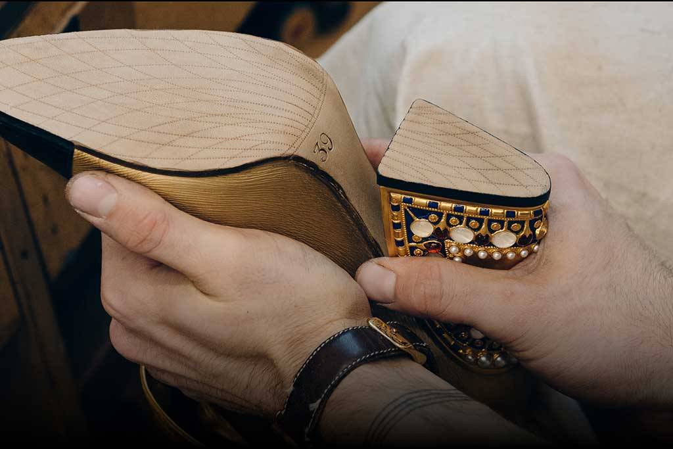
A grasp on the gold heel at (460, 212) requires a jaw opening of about 6.3 centimeters.
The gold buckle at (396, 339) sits 36.5 centimeters from the camera.
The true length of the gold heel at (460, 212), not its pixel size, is 10.3 centimeters.
